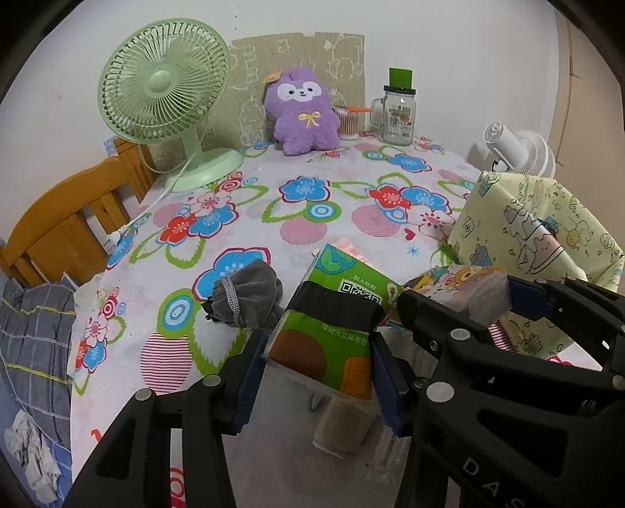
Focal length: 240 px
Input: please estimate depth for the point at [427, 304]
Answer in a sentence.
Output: The range from the camera to the point at [427, 304] is 4 in.
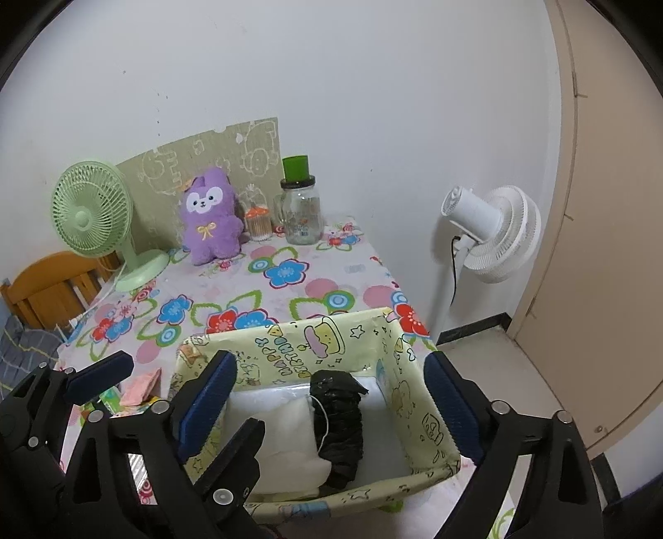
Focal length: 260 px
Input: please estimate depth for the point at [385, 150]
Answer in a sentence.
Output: The range from the camera to the point at [385, 150] is 24 in.
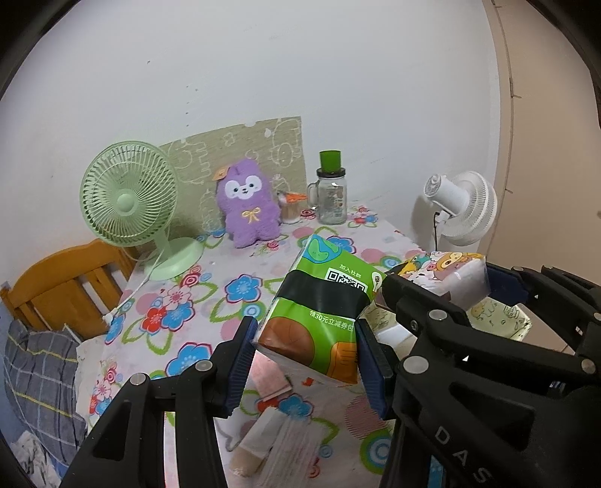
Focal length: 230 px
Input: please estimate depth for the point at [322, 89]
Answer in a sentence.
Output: The range from the camera to the point at [322, 89] is 20 in.
